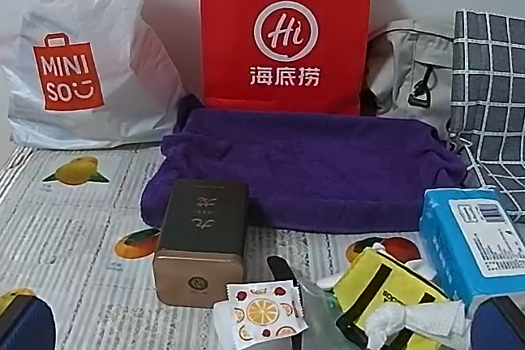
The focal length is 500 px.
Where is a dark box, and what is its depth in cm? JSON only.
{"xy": [202, 231], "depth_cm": 45.1}
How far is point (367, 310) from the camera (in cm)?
41.3
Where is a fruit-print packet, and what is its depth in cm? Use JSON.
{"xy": [261, 317], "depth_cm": 39.9}
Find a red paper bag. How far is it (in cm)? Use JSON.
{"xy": [286, 24], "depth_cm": 65.3}
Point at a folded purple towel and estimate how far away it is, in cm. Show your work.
Position in the image: (306, 175)
Opposite edges: (159, 166), (466, 177)
Span in pixels = sqrt((466 - 159)^2 + (177 - 166)^2) = 307 px
Real span ≈ 38.6 cm
Distance from the camera = focal length * real span / span in pixels = 500 * 38.6 / 307 = 62.9 cm
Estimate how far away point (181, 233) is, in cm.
44.8
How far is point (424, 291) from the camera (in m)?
0.42
